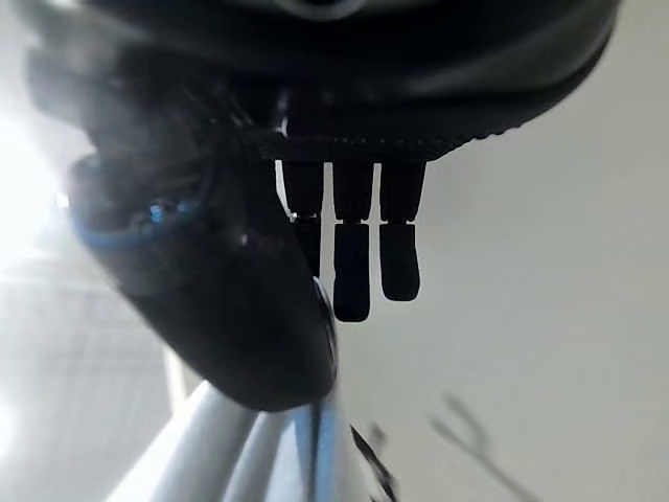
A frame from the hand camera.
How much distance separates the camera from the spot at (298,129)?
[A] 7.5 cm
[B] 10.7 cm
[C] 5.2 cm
[A] 7.5 cm
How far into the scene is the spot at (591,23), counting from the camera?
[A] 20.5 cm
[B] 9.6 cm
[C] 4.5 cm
[B] 9.6 cm
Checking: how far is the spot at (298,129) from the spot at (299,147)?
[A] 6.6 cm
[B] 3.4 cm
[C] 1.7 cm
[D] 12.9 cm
[C] 1.7 cm
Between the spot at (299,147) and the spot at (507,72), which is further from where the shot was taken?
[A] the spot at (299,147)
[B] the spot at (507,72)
[A] the spot at (299,147)
